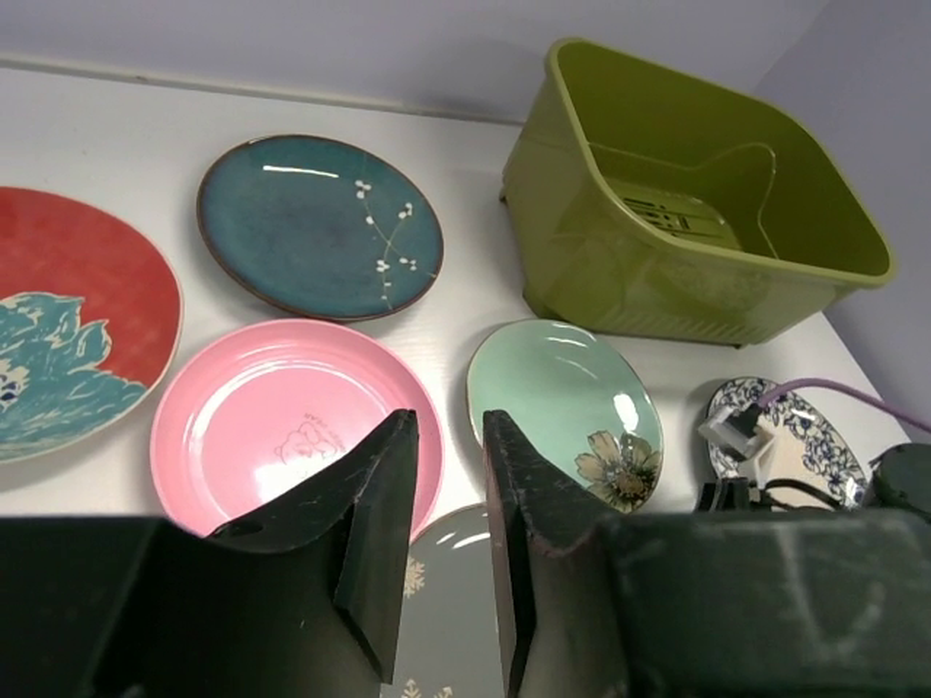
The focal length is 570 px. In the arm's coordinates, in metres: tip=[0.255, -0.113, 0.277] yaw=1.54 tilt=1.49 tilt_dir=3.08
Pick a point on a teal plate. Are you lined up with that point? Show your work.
Teal plate: at (576, 399)
Spot straight below the gripper: (303, 608)
Error right in the image ≈ 0.222 m
Error up in the image ≈ 0.199 m
Image right, in the arm's axes = (cos(yaw), sin(yaw)) = (cos(1.54), sin(1.54)) = (0.031, 1.000)
Image up, in the arm's axes = (-sin(yaw), cos(yaw)) = (-1.000, 0.031)
Move = error right * image right + error up * image up = 0.222 * (0.031, 1.000) + 0.199 * (-1.000, 0.031) = (-0.192, 0.228) m
Goal = tip + move = (0.255, -0.113) + (-0.192, 0.228) = (0.063, 0.115) m
Length of the move = sqrt((-0.192)^2 + 0.228^2) = 0.298 m
Lined up (within 0.02 m)? 0.298 >= 0.02, so no
